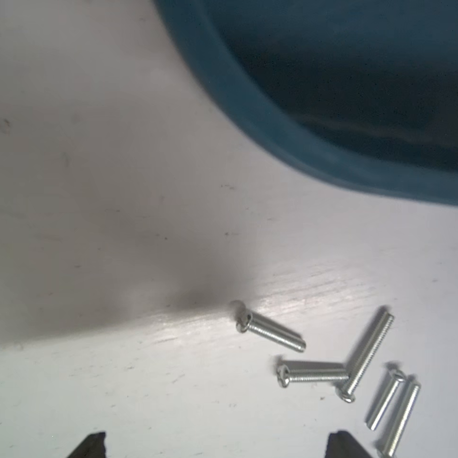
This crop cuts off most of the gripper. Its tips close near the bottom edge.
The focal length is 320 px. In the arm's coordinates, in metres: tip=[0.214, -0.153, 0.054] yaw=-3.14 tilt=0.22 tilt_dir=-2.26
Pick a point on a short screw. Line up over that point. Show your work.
Short screw: at (250, 322)
Where the gripper would land: (206, 357)
Error right in the picture: about 0.019 m
Error up in the picture: about 0.015 m
Picture right, in the arm's axes = (cos(yaw), sin(yaw)) = (cos(-3.14), sin(-3.14)) = (-1.000, -0.002)
Picture up, in the arm's axes = (-sin(yaw), cos(yaw)) = (0.002, -1.000)
Move = error right * picture right + error up * picture up = 0.019 * (-1.000, -0.002) + 0.015 * (0.002, -1.000) = (-0.019, -0.015) m
Target = tip + move = (0.214, -0.153) + (-0.019, -0.015) = (0.195, -0.168) m
Distance to move = sqrt((-0.019)^2 + (-0.015)^2) = 0.024 m
Lined up to begin with (within 0.02 m)? 0.024 >= 0.02, so no
